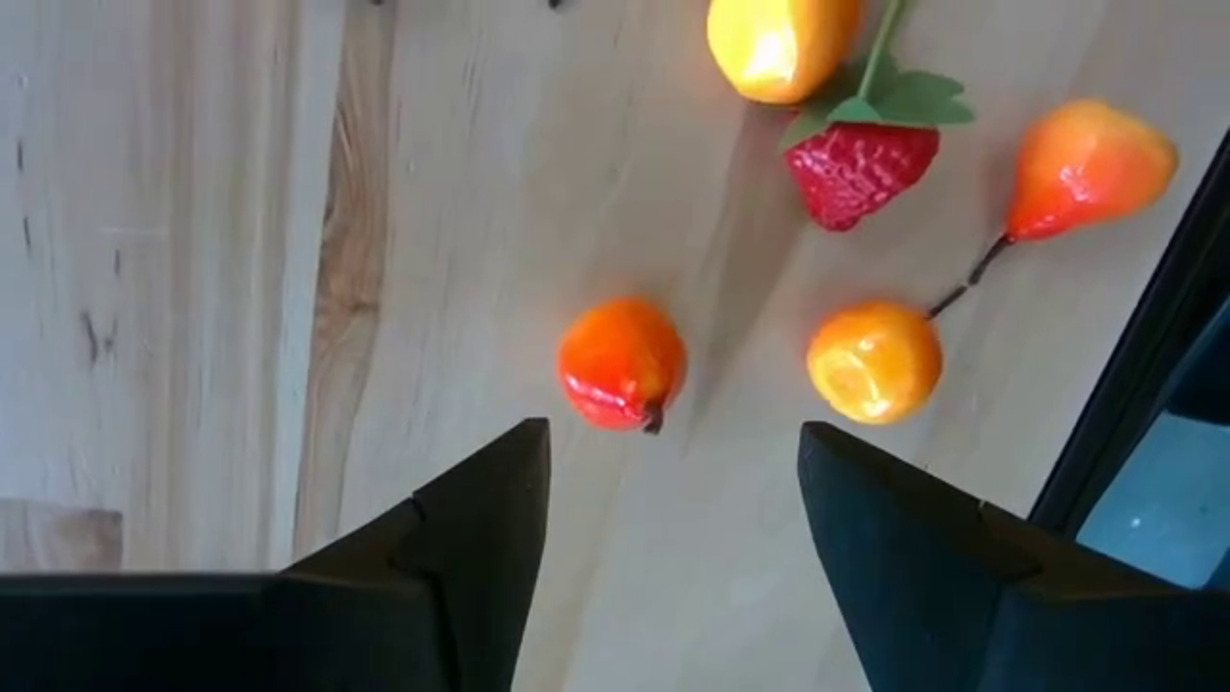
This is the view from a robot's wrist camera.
The little pear sits 0.14 metres from the camera.
The strawberry sits 0.13 metres from the camera.
The orange fruit sits 0.14 metres from the camera.
The real width of the orange fruit is roughly 0.03 metres.
